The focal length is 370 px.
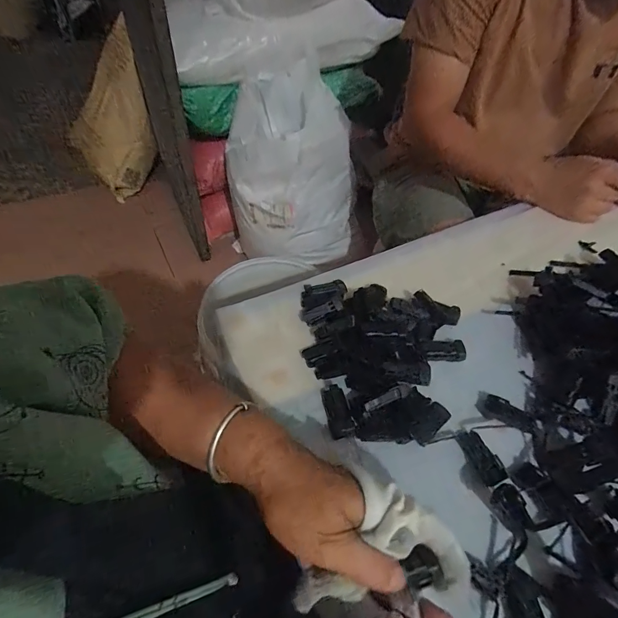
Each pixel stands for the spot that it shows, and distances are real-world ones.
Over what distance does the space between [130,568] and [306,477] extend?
10.3 cm

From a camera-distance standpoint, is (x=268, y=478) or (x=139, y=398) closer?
(x=268, y=478)

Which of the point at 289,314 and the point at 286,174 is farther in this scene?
the point at 286,174

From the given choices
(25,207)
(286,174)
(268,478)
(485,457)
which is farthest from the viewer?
(25,207)

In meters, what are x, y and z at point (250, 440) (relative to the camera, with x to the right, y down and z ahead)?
(-0.039, 0.089, 0.250)

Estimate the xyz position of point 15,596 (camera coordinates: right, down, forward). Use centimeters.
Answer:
(-11.7, 11.5, 14.9)

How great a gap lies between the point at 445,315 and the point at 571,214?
31.4 centimetres

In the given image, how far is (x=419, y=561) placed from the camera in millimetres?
227

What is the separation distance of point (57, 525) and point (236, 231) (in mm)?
1154

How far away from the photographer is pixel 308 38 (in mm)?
982

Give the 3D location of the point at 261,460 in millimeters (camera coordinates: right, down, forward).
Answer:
(-30, 98, 239)

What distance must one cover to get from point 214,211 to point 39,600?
1.212 meters

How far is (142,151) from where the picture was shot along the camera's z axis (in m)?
1.267

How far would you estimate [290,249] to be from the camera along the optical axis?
3.460 feet

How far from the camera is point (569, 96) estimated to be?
696mm

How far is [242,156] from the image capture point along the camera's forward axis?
0.987 m

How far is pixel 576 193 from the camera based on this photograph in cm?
54.4

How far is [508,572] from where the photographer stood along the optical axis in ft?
0.916

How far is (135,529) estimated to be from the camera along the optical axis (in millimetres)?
204

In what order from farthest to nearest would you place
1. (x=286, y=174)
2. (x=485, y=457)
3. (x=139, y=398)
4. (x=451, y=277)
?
(x=286, y=174) > (x=451, y=277) > (x=485, y=457) > (x=139, y=398)

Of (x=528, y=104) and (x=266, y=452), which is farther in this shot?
(x=528, y=104)

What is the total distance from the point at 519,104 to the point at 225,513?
2.704 feet

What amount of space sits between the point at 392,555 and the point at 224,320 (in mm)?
279
